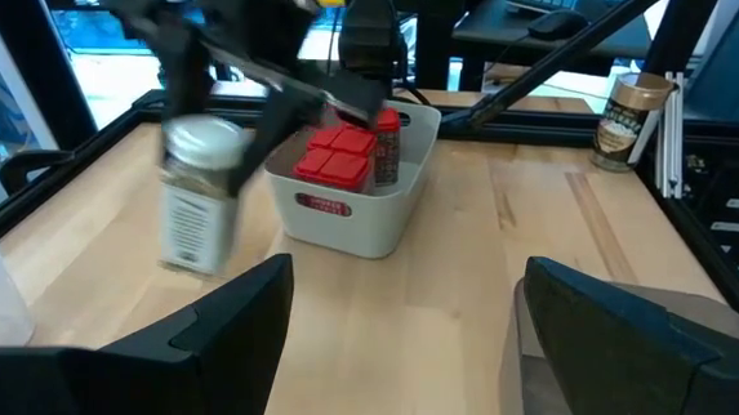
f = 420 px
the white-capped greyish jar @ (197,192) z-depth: 10.0 inches
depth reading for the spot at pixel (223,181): 10.1 inches
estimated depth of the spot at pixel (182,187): 10.0 inches
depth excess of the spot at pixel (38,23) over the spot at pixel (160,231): 24.8 inches
